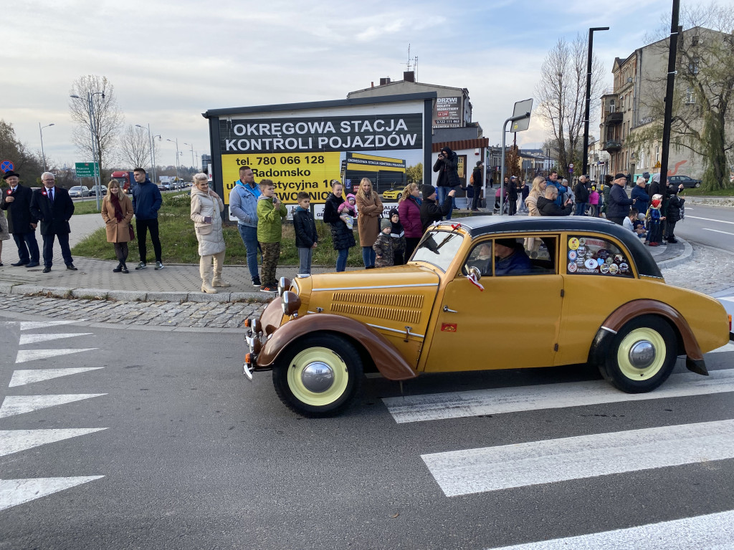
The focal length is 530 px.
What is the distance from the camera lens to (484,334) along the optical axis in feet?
15.5

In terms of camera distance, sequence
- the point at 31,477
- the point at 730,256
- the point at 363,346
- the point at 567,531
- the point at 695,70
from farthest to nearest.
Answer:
the point at 695,70, the point at 730,256, the point at 363,346, the point at 31,477, the point at 567,531

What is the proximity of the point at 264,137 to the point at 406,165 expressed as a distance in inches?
171

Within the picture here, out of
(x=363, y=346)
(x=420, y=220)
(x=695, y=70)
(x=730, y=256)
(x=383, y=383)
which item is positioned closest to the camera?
(x=363, y=346)

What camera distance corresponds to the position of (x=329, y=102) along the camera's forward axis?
1527cm

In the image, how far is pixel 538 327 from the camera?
4.80m

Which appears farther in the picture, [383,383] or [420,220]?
[420,220]

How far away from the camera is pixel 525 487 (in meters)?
3.38

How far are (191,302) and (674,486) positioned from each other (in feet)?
24.7

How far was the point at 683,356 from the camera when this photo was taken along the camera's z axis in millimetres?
6027

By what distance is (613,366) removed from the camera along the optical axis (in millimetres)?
4863

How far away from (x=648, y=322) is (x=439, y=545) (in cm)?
319

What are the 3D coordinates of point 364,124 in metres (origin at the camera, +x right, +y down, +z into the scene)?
(-0.07, -4.38, 15.26)

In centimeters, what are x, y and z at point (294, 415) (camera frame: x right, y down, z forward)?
(-63, 122, 457)

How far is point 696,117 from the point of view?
4147cm

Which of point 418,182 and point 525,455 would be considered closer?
point 525,455

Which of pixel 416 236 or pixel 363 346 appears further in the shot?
pixel 416 236

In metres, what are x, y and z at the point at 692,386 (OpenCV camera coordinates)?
(3.16, 1.08, 5.11)

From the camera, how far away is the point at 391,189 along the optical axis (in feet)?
51.0

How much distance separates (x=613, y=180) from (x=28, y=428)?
13.1 meters

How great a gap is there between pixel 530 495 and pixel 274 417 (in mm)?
2207

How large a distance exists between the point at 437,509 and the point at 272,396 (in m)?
2.31

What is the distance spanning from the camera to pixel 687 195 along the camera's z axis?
39.4 meters
